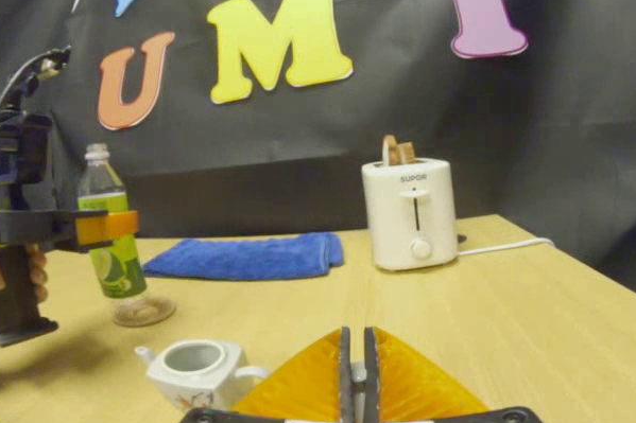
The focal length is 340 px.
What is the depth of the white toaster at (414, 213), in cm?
48.1
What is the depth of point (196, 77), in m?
0.745
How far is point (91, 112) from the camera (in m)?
0.807
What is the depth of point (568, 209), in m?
0.603
